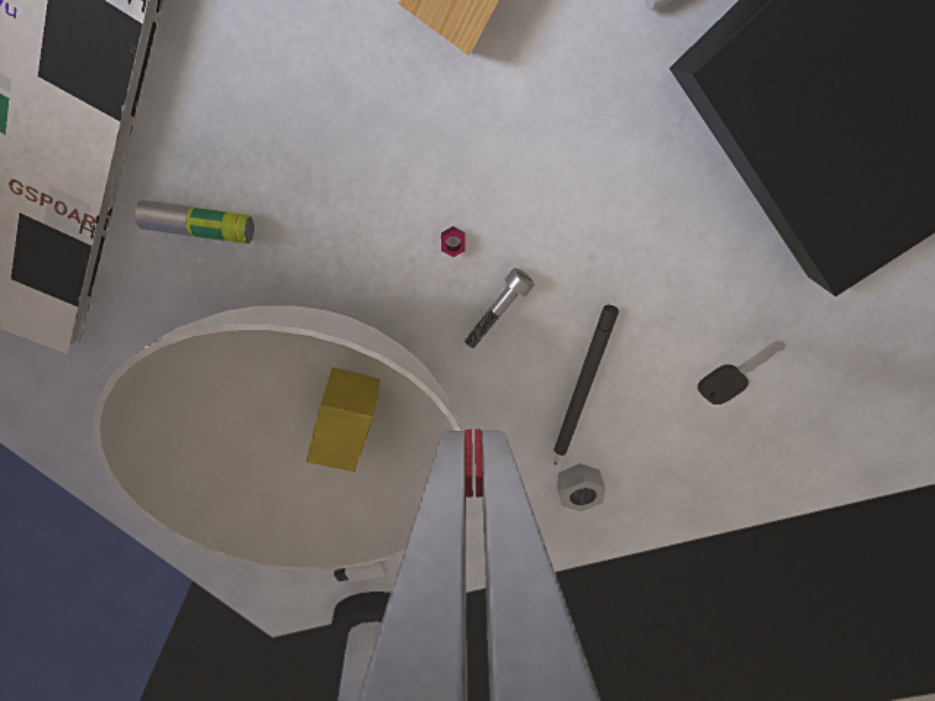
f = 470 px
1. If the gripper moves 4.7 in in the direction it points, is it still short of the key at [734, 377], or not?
Yes.
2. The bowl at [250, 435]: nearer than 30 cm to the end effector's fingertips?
Yes.
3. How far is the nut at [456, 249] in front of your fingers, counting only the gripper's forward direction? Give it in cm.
I'd say 14.0 cm.
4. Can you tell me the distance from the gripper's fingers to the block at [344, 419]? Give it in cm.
Looks like 15.1 cm.
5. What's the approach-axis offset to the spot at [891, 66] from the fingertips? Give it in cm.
12.4 cm.
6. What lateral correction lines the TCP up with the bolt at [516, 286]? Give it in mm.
Maybe 25 mm right.
